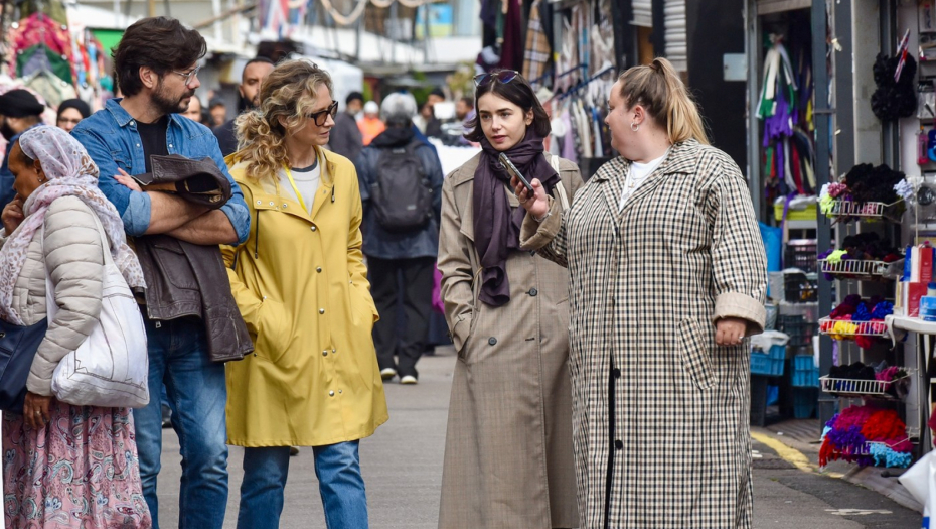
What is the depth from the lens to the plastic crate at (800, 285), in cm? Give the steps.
Opposite edges: (783, 288), (817, 288)
Physical size across the view ≈ 22.2 cm
Size in the image = 817 − 783 = 34 px
Focal length ≈ 2850 px
Distance from the camera = focal length × physical size / size in the image = 2850 × 22.2 / 34 = 1860.9 cm
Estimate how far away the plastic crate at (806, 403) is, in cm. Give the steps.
Opposite edges: (805, 387), (805, 418)
Physical size across the view ≈ 21.2 cm
Size in the image = 418 − 387 = 31 px
Distance from the camera = focal length × physical size / size in the image = 2850 × 21.2 / 31 = 1949.0 cm
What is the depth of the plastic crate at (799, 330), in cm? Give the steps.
Opposite edges: (775, 327), (818, 327)
Physical size across the view ≈ 28.0 cm
Size in the image = 818 − 775 = 43 px
Distance from the camera = focal length × physical size / size in the image = 2850 × 28.0 / 43 = 1855.8 cm
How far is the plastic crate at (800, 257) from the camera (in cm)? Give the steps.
Opposite edges: (784, 255), (817, 255)
Physical size across the view ≈ 22.2 cm
Size in the image = 817 − 784 = 33 px
Distance from the camera = focal length × physical size / size in the image = 2850 × 22.2 / 33 = 1917.3 cm
